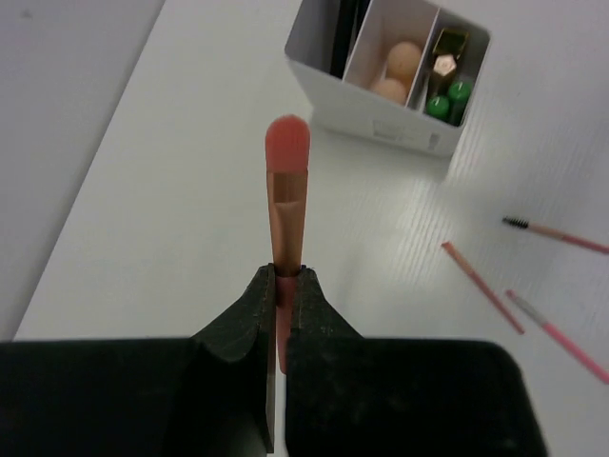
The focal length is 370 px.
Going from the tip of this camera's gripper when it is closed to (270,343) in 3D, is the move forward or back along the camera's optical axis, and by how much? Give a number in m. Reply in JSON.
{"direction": "back", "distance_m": 0.059}

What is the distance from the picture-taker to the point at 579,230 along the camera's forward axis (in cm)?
33.3

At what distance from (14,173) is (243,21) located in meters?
0.318

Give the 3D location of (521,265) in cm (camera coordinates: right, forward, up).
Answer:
(19.7, 34.1, -3.3)

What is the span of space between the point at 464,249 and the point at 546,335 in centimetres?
10.1

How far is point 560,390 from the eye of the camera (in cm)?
31.8

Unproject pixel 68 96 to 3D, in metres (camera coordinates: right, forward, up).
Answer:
(-0.281, 0.431, 0.155)

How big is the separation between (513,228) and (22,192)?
0.528 m

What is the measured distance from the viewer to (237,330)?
0.275ft

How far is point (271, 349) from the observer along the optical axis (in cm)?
9.4

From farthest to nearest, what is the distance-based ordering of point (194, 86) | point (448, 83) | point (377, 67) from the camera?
point (194, 86) → point (377, 67) → point (448, 83)

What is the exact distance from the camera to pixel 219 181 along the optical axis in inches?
17.09

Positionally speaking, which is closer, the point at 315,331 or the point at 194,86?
the point at 315,331

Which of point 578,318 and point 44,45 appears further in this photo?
point 44,45

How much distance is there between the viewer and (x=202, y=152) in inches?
17.56

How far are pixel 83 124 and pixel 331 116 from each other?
316 mm

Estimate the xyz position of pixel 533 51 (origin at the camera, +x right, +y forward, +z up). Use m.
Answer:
(0.225, 0.368, 0.177)

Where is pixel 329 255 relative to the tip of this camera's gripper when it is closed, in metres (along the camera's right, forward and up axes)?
(0.029, 0.239, -0.009)

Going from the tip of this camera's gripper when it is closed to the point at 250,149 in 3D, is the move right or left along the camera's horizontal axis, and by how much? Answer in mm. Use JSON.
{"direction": "left", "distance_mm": 59}

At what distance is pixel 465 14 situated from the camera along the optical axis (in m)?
0.392

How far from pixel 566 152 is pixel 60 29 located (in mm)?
534

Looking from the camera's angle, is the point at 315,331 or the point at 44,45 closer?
the point at 315,331

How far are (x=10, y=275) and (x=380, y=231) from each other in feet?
1.445

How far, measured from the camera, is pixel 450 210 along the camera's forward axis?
365mm

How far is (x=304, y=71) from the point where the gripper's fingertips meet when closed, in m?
0.206

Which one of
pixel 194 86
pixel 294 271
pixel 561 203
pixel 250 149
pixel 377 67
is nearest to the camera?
pixel 294 271

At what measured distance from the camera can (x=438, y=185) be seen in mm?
371
